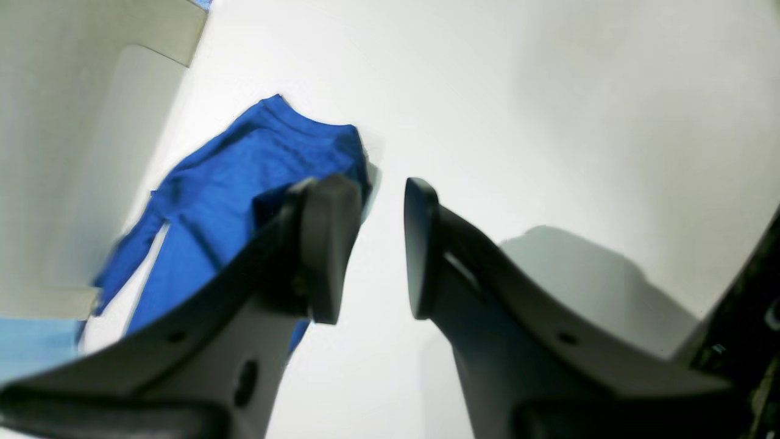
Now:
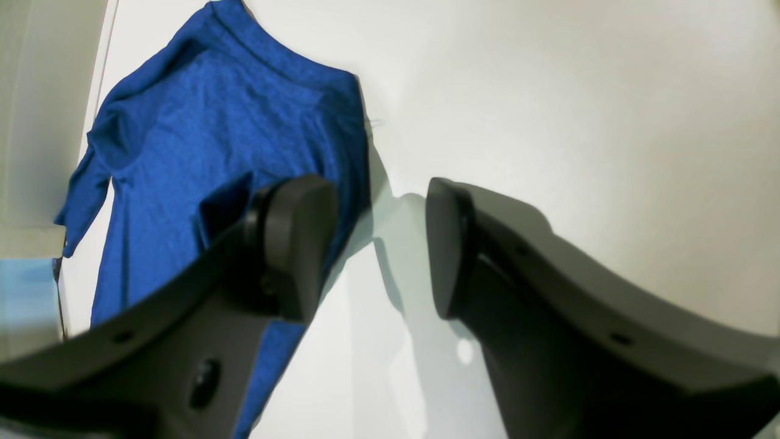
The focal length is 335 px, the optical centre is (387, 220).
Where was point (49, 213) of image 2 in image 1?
[86, 277]
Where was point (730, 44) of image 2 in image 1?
[541, 94]
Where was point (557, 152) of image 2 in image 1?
[471, 158]
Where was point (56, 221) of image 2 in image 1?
[92, 283]
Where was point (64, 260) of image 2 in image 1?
[91, 320]
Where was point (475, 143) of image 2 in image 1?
[428, 161]
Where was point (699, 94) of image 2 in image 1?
[531, 118]
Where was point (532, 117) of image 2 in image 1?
[457, 142]
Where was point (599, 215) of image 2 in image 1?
[494, 187]
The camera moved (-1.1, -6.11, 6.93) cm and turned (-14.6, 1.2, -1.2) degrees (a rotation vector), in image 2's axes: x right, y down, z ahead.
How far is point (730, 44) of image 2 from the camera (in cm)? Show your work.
In image 1: (541, 94)
Lens distortion: too large to triangulate
Depth ≈ 8.7 cm
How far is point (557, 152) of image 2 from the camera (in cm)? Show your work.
In image 1: (471, 158)
Lens distortion: small
Without the rotation = (471, 158) rotated by (14.6, -1.2, 1.2) degrees = (473, 66)
Disparity in y = 66 - 152 = -86 px
Pixels from centre = 66 - 220 = -154 px
Depth = (focal length · move down - pixels from centre · move ahead) / disparity = (335 · (-6.11) - (-154) · 6.93) / (-86) = (-2046.85 - (-1067.22)) / (-86) = -979.63 / (-86) = 11.4 cm
